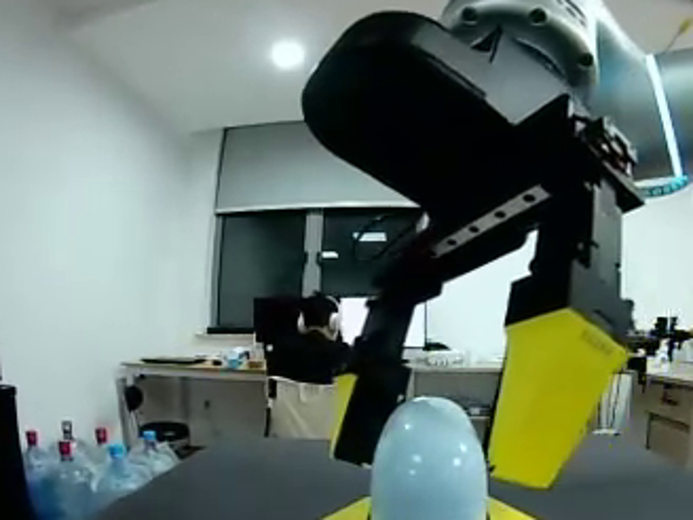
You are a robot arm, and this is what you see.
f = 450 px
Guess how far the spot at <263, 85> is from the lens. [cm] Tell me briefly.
Relative to the camera, the spot at <263, 85> sits at a depth of 270.5 cm.
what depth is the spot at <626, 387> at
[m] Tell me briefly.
Along the camera's viewing axis, the spot at <626, 387> is 1.906 m out.
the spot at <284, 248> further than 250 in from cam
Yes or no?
no
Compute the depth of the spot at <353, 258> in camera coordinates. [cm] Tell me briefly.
From where the picture was taken, the spot at <353, 258> is about 307.4 cm away.
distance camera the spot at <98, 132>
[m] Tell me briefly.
Looking through the camera, the spot at <98, 132> is about 2.294 m away.
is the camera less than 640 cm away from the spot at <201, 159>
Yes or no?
yes
